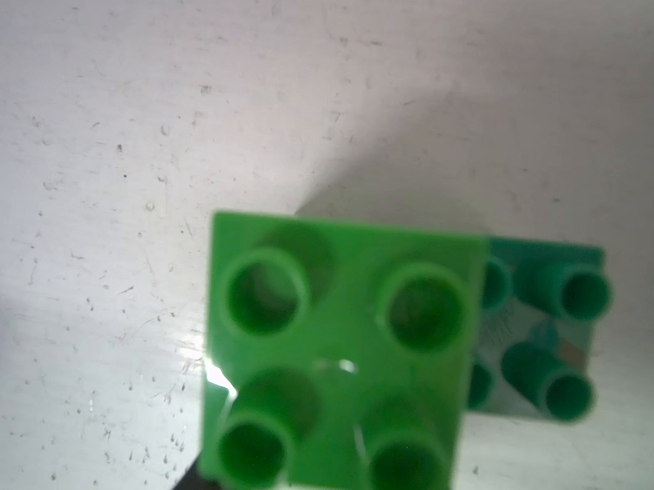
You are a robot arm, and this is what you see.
**Pixel 423,126: less than 0.04 metres from camera? Reply YES or NO.**
NO

**Need depth of pixel 134,161 from the camera.**
0.104 metres

**Which is further off, pixel 524,35 or the darker green brick at pixel 535,331?**
Pixel 524,35

**Find the distance between pixel 544,436 and the camera.**
0.116 metres

**Taking depth into account, what's the distance between pixel 423,126 and pixel 134,161?**
0.112 metres

**Along the viewing direction, how far away is pixel 494,144?**
0.106 metres

**What's the depth to pixel 464,227?**
0.108 metres

**Is pixel 159,171 more distant from the camera than 0.06 metres? Reply YES or NO.**
YES

